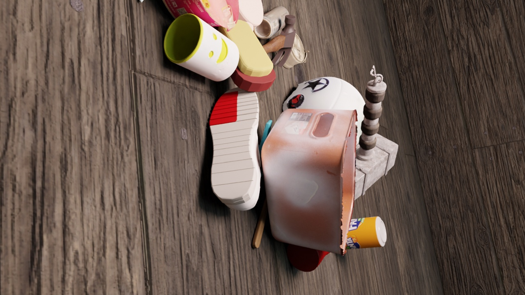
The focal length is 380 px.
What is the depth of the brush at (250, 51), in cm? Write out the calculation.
Edges: (238, 20), (258, 92)
Real span across the view ~ 14.2 cm
Apparent span = sqrt((258 - 238)**2 + (92 - 20)**2) = 75 px
Depth = focal length * real span / apparent span = 380 * 14.2 / 75 = 71.9 cm
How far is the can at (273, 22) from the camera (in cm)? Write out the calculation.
Edges: (256, 35), (287, 9)
Real span across the view ~ 10.1 cm
Apparent span = sqrt((287 - 256)**2 + (35 - 9)**2) = 40 px
Depth = focal length * real span / apparent span = 380 * 10.1 / 40 = 96.0 cm
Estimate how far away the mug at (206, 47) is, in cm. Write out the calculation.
Edges: (167, 28), (233, 72)
Real span across the view ~ 13.6 cm
Apparent span = sqrt((233 - 167)**2 + (72 - 28)**2) = 79 px
Depth = focal length * real span / apparent span = 380 * 13.6 / 79 = 65.4 cm
